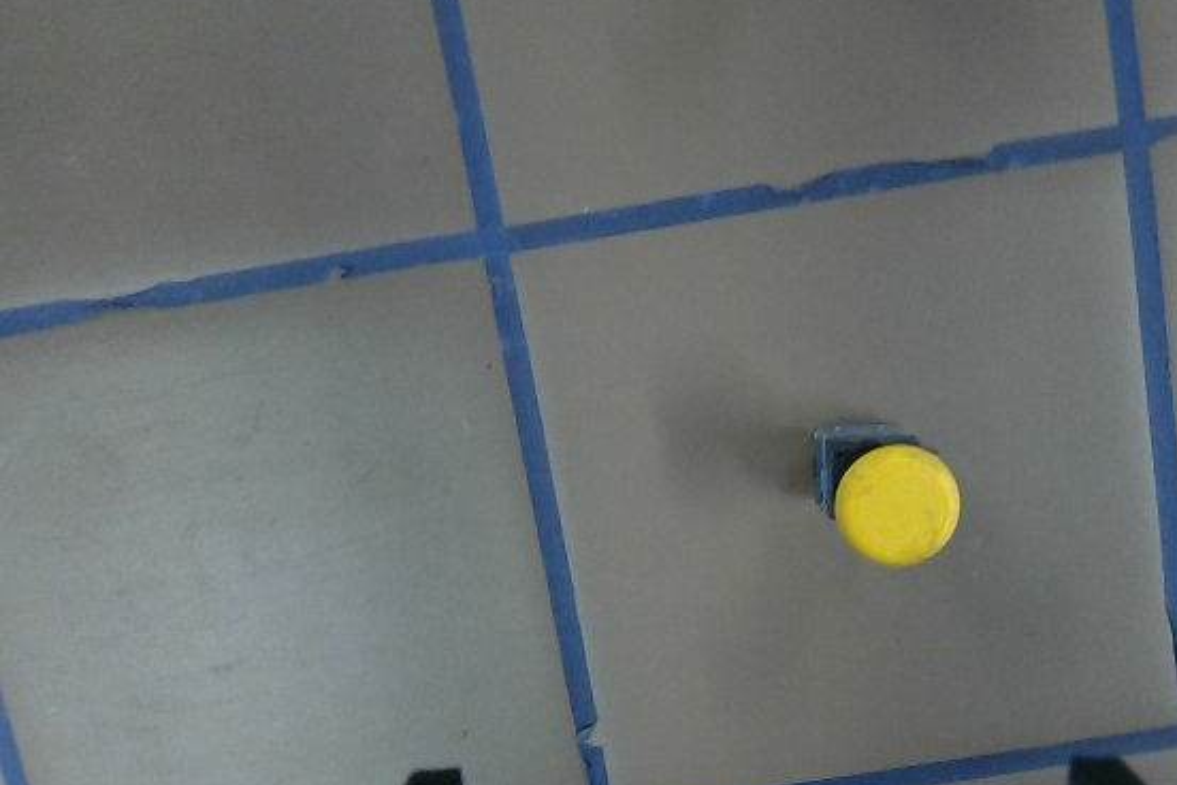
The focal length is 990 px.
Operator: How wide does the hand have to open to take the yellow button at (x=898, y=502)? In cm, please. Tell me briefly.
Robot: Close to 3.7 centimetres.
